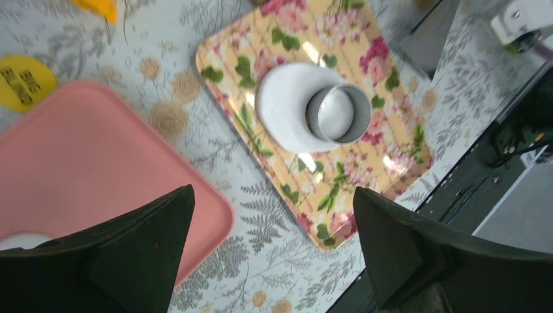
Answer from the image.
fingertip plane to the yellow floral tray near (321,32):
10 in
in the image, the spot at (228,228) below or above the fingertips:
below
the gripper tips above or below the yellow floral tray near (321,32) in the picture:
below
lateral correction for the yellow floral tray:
right: 2 in
